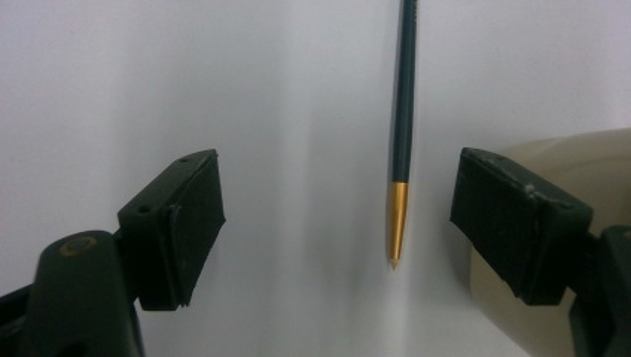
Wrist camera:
Estimate depth: the pencil located at (402, 134). No need to be exact. Say it as you would aloud.
Fifteen centimetres.
Distance of the cup located at (500, 308) from the lens? No need to be exact. Say it as you would aloud.
Thirteen centimetres.
Tell me the distance from the camera to the surface at (310, 84). No need to be exact. Say it as you would aloud.
Fifteen centimetres.
Would you say the surface at (424, 330) lies more than 30 centimetres from where the camera is? Return a boolean.
False
Kindly provide the distance between the cup located at (500, 308) and the surface at (424, 330). No need to be exact. Say it as you would aloud.
Four centimetres.
